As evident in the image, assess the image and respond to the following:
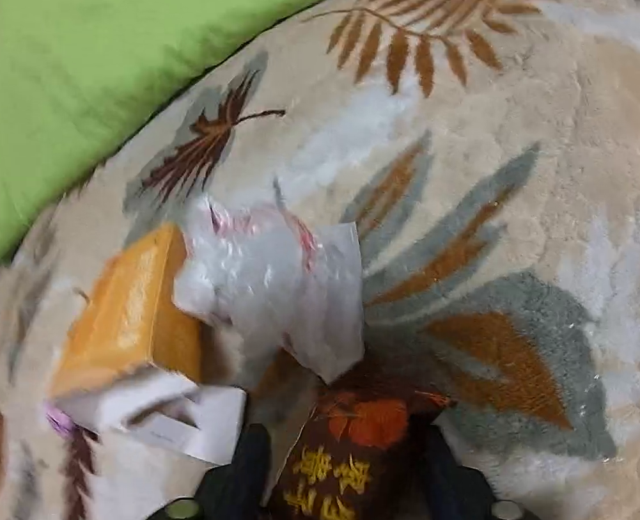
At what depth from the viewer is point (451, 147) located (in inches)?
5.79

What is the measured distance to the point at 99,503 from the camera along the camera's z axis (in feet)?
0.570

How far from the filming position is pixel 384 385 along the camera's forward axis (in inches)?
4.55

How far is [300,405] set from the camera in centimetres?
13.7

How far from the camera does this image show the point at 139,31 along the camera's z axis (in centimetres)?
28.7

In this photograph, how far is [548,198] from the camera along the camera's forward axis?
11.6 cm

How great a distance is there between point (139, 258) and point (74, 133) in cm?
25.8

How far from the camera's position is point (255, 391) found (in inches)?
5.91

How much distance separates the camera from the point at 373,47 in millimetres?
202

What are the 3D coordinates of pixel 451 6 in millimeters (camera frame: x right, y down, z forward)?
(71, -151, 184)

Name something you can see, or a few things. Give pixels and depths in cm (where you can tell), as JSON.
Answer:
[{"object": "crumpled clear plastic bag", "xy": [272, 288]}, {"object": "orange box", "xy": [131, 311], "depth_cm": 12.9}, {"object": "dark red snack wrapper", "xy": [341, 486], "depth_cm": 8.8}, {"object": "bunched green duvet", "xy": [124, 5]}]

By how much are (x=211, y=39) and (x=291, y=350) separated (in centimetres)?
27.3

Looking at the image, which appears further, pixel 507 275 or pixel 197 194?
pixel 197 194

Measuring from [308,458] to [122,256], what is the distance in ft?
0.462

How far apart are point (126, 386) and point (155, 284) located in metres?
0.043

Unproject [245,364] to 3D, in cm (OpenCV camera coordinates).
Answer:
(-3.2, 4.3, 15.8)

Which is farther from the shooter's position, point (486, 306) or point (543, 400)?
point (486, 306)

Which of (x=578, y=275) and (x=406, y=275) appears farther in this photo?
(x=406, y=275)
